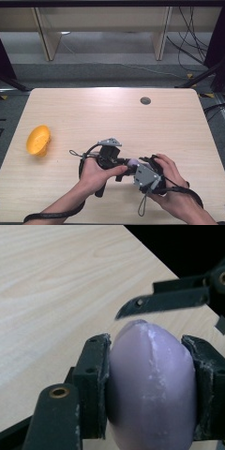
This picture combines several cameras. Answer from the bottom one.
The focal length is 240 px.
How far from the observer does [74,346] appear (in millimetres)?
231

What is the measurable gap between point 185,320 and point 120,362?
29.8cm

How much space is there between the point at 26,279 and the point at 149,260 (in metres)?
0.229

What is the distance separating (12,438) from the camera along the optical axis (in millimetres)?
66

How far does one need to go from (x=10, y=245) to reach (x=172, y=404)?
26.4cm

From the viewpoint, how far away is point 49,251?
29.1 centimetres

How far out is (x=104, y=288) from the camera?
30.3cm

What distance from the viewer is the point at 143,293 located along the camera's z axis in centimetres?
34.3

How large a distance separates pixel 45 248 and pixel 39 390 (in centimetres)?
18.1

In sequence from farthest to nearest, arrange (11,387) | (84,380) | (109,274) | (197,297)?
(109,274), (11,387), (197,297), (84,380)

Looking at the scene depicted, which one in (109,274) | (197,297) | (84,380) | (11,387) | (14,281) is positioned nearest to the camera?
(84,380)

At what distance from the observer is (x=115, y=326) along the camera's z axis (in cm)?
27.5

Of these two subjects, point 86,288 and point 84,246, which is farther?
point 84,246

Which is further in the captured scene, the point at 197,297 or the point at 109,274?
the point at 109,274

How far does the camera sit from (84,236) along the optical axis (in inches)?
13.77

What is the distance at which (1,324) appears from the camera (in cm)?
20.7

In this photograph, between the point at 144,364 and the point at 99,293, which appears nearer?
the point at 144,364

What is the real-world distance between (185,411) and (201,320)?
0.336m

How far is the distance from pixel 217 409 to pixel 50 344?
17.3 centimetres

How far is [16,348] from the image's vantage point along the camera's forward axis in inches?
7.94

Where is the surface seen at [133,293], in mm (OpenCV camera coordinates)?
(30, -62, 330)

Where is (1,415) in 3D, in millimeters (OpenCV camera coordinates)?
(-77, 54, 169)

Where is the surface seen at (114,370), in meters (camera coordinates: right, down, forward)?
(0.001, 0.012, 0.083)
